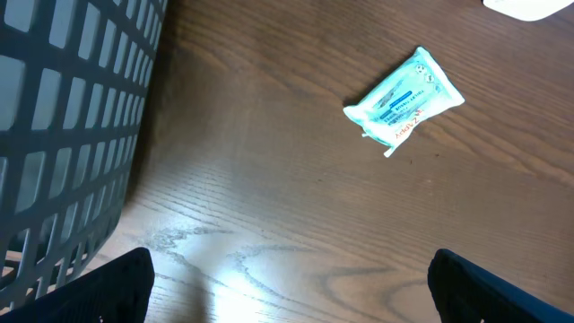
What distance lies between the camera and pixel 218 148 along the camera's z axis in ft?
1.114

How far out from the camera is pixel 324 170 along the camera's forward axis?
36.6 cm

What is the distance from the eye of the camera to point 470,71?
0.386 m

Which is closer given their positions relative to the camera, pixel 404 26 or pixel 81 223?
pixel 81 223

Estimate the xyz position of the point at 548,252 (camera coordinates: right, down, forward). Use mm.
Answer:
(400, 139, 444)

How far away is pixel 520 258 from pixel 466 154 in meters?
0.192

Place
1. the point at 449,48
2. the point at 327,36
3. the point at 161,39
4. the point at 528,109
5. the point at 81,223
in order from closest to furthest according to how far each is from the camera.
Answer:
the point at 81,223 < the point at 161,39 < the point at 327,36 < the point at 449,48 < the point at 528,109

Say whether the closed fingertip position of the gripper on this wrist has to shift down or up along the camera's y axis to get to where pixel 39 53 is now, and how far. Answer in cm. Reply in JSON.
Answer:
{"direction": "up", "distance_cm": 7.6}

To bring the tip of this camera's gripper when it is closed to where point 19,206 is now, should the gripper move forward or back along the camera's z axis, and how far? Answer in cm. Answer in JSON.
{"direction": "forward", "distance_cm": 2.8}

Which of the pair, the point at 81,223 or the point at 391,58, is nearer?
the point at 81,223

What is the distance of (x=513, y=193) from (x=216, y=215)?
1.382 feet

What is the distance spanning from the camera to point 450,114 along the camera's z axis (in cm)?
38.8

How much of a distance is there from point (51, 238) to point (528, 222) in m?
0.563

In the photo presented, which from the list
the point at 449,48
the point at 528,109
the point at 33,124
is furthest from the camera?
the point at 528,109

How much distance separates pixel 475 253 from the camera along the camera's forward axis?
1.379 ft

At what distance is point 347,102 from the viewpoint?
0.360 meters

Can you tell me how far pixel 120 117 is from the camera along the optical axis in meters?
0.230

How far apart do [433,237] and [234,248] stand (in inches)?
10.76

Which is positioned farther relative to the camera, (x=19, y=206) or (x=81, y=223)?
(x=81, y=223)

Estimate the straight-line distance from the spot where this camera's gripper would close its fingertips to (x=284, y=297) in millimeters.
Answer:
314

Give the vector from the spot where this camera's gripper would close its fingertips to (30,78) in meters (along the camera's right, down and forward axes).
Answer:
(-0.099, -0.066, 0.016)

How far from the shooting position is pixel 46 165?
0.444 ft

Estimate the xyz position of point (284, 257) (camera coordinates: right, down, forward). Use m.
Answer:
(-0.005, 0.121, 0.370)

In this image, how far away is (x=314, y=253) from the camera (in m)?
0.376

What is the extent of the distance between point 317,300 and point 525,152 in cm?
36.4

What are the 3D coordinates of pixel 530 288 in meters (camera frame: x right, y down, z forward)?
(0.374, 0.195, 0.445)

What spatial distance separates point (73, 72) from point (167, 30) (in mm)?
202
